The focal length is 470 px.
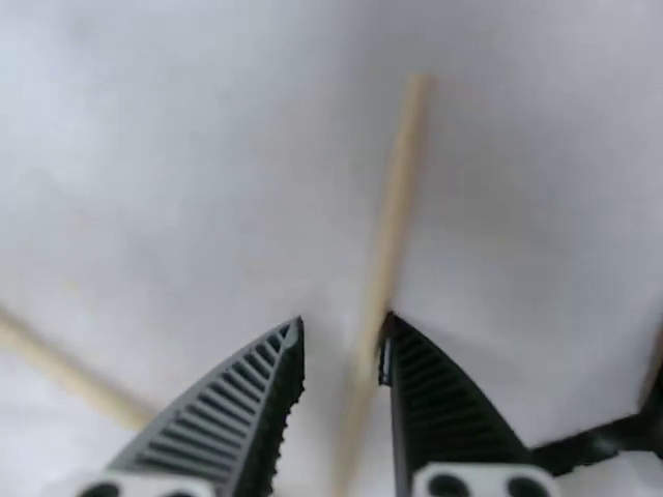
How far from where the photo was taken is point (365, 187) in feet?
0.433

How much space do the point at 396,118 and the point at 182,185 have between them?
0.062 meters

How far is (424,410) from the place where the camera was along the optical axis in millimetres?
95

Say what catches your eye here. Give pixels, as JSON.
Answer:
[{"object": "table", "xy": [156, 124]}]

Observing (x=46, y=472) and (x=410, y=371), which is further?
(x=46, y=472)

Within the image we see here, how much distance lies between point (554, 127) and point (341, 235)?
6.4 cm

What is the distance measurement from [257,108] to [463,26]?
0.056m

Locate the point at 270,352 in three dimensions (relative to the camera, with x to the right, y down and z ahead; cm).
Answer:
(-1.5, 2.5, 11.3)

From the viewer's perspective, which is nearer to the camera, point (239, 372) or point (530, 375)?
point (239, 372)

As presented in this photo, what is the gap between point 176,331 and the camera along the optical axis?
0.149 metres

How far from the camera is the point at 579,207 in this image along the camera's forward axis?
0.428 feet

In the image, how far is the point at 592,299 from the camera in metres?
0.140

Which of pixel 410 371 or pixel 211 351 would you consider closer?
pixel 410 371

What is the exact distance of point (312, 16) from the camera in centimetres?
11.7

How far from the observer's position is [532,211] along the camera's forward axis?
0.132 m

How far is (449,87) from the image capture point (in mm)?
121

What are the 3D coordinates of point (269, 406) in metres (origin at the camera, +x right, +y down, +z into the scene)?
(-0.013, 0.033, 0.098)
